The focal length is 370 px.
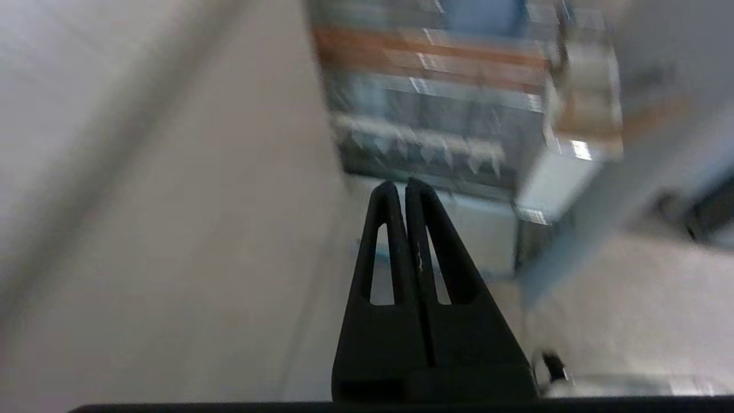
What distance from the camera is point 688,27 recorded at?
0.402 metres

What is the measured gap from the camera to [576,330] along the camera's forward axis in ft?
2.537

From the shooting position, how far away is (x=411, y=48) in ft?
1.624

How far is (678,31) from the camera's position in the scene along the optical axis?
1.393 ft
